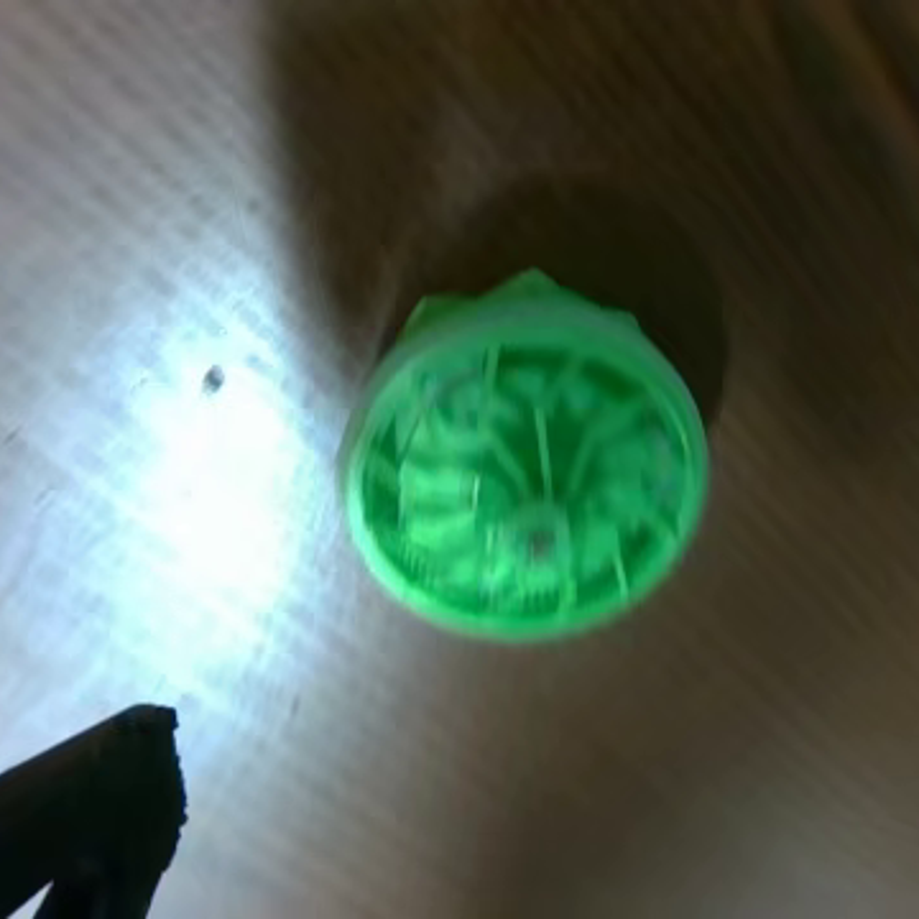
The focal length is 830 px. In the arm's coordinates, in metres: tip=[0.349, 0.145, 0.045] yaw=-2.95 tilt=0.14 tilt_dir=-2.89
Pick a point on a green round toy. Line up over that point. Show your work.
Green round toy: pixel (522, 458)
Where the gripper would land: (530, 596)
Gap right in the picture ≈ -0.002 m
Gap up in the picture ≈ 0.024 m
Picture right, in the arm's axes = (cos(yaw), sin(yaw)) = (cos(-2.95), sin(-2.95)) = (-0.982, -0.190)
Picture up, in the arm's axes = (-sin(yaw), cos(yaw)) = (0.190, -0.982)
Move = gap right × picture right + gap up × picture up = -0.002 × (-0.982, -0.190) + 0.024 × (0.190, -0.982) = (0.007, -0.023) m
Target = tip + move = (0.349, 0.145) + (0.007, -0.023) = (0.356, 0.122) m
Length of the move = √(0.007² + (-0.023)²) = 0.024 m
Lined up before the move (within 0.02 m)? 0.024 ≥ 0.02, so no
